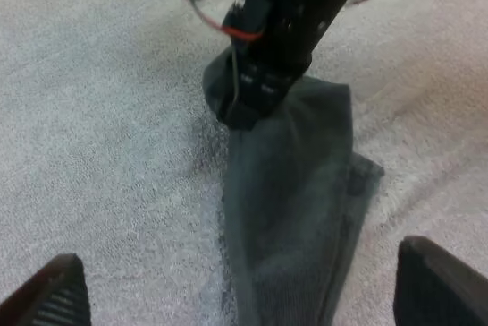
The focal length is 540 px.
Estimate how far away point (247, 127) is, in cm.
43.5
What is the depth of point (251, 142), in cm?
46.0
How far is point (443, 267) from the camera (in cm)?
8.4
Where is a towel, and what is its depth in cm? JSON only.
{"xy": [291, 201], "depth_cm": 44.4}
